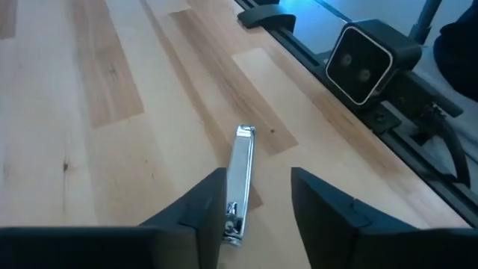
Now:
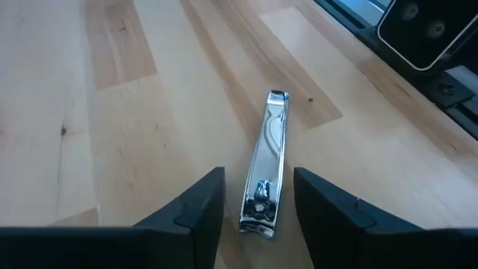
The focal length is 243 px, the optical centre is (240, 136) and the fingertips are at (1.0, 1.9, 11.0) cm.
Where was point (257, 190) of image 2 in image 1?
[228, 209]
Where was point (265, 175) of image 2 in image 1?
[234, 196]
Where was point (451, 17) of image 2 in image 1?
[373, 67]
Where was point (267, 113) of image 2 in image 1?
[237, 144]
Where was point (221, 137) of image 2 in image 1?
[199, 166]
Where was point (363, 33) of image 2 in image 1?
[317, 70]
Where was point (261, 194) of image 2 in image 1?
[230, 213]
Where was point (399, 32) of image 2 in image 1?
[341, 74]
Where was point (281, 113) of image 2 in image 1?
[248, 144]
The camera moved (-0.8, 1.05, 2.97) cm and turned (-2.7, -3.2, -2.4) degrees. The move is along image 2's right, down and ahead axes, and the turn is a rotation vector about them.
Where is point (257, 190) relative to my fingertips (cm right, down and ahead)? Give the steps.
In image 1: (228, 209)
Lens distortion: small
Corrected for the turn = (228, 209) rotated by (2.7, 3.2, 2.4) degrees = (239, 196)
Parallax in x = 239 - 257 = -18 px
Pixels from centre = 239 - 240 = -1 px
Depth = (focal length · move right - pixels from centre · move ahead) / parallax = (243 · (-0.8) - (-1) · 2.97) / (-18) = (-194.4 - (-2.97)) / (-18) = -191.43 / (-18) = 10.6 cm
Right of the camera = (x - centre x) · depth / focal length = (257 - 240) · 10.6 / 243 = 0.7 cm
Down from the camera = (y - centre y) · depth / focal length = (190 - 136) · 10.6 / 243 = 2.4 cm
Offset = (right, down, depth) - fingertips = (0.7, 2.4, 10.6) - (1.0, 1.9, 11.0) = (-0.3, 0.5, -0.4) cm
Would closing now pinch that exact spot? yes
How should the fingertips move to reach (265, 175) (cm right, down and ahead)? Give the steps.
In image 1: (234, 196)
Lens distortion: small
Corrected for the turn = (234, 196) rotated by (2.7, 3.2, 2.4) degrees = (245, 184)
Parallax in x = 245 - 265 = -20 px
Pixels from centre = 245 - 240 = 5 px
Depth = (focal length · move right - pixels from centre · move ahead) / parallax = (243 · (-0.8) - 5 · 2.97) / (-20) = (-194.4 - 14.85) / (-20) = -209.25 / (-20) = 10.5 cm
Right of the camera = (x - centre x) · depth / focal length = (265 - 240) · 10.5 / 243 = 1.1 cm
Down from the camera = (y - centre y) · depth / focal length = (175 - 136) · 10.5 / 243 = 1.7 cm
Offset = (right, down, depth) - fingertips = (1.1, 1.7, 10.5) - (1.0, 1.9, 11.0) = (0.1, -0.2, -0.5) cm
Would closing now pinch that exact spot? yes
